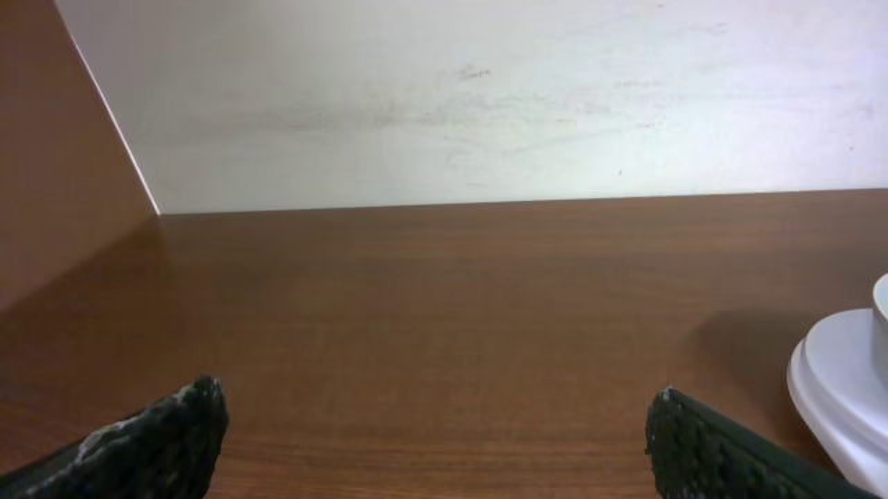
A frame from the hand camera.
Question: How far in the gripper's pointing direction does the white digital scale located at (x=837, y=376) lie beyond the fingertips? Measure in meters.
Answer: 0.130 m

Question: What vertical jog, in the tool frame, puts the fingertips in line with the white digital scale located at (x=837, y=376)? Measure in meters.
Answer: 0.107 m down

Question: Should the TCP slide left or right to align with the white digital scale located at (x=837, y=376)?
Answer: Right

